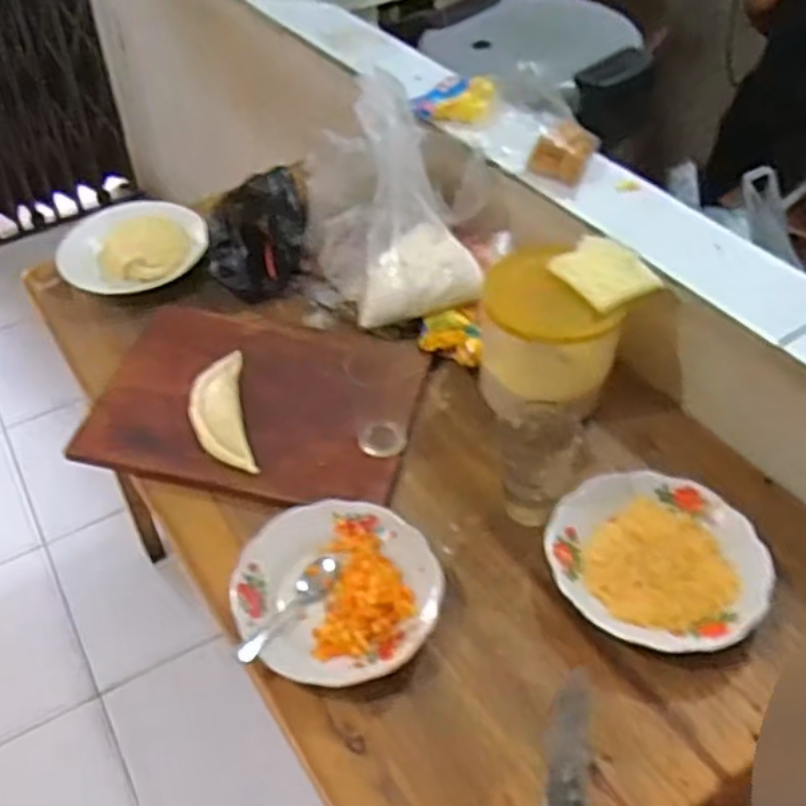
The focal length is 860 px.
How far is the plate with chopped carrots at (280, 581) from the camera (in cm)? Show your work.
Opposite edges: (228, 593), (445, 593)
Physical span ~ 22.2 cm
Span in pixels = 445 - 228 = 217 px
Depth = focal length * physical span / span in pixels = 860 * 22.2 / 217 = 88.0 cm
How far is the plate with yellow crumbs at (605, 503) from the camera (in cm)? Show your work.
Opposite edges: (546, 561), (773, 561)
Physical span ~ 22.9 cm
Span in pixels = 773 - 546 = 227 px
Depth = focal length * physical span / span in pixels = 860 * 22.9 / 227 = 86.8 cm
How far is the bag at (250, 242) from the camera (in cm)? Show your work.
Opposite edges: (258, 172), (258, 302)
Physical span ~ 19.0 cm
Span in pixels = 302 - 172 = 130 px
Depth = focal length * physical span / span in pixels = 860 * 19.0 / 130 = 125.7 cm
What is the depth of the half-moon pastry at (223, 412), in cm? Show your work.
Opposite edges: (232, 351), (250, 474)
Physical span ~ 15.4 cm
Span in pixels = sqrt((250 - 232)**2 + (474 - 351)**2) = 124 px
Depth = focal length * physical span / span in pixels = 860 * 15.4 / 124 = 106.8 cm
